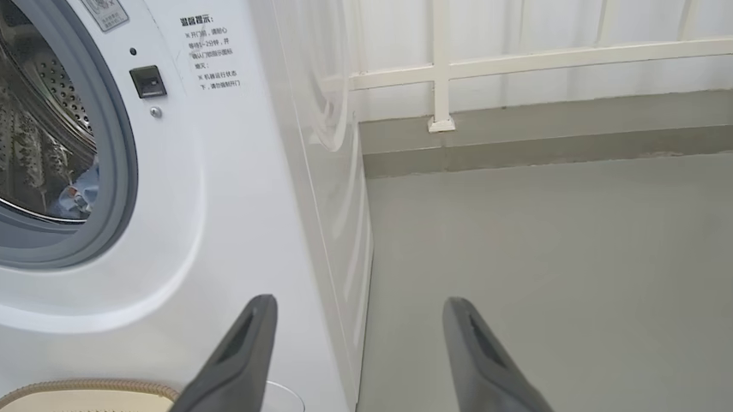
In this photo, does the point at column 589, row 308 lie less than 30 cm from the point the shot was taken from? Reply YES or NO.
NO
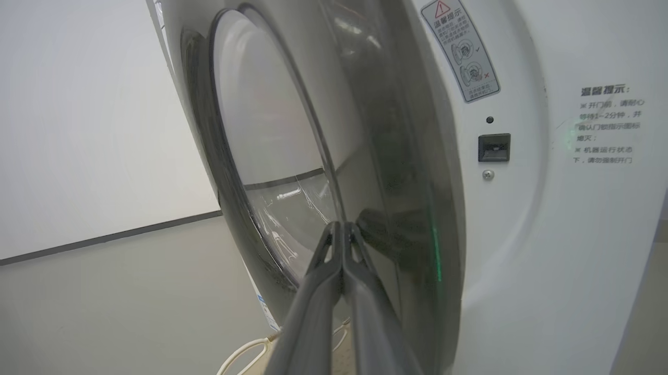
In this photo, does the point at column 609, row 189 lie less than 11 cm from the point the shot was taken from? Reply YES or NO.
NO
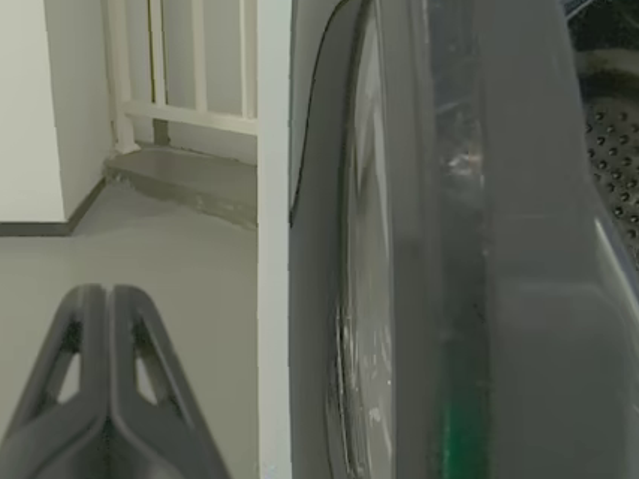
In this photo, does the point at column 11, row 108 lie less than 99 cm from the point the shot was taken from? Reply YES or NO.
NO
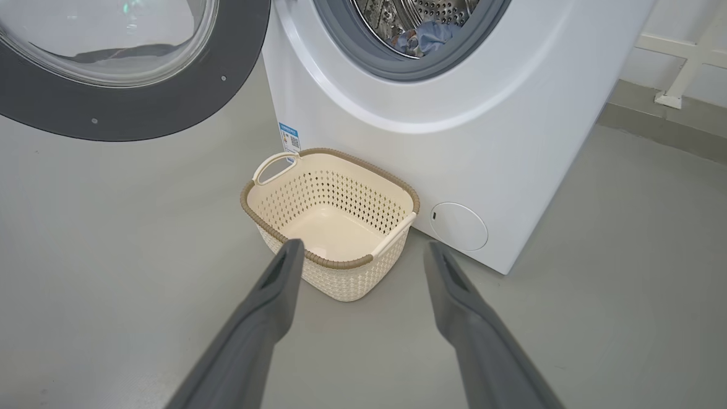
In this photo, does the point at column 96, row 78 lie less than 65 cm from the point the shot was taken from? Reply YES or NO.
YES
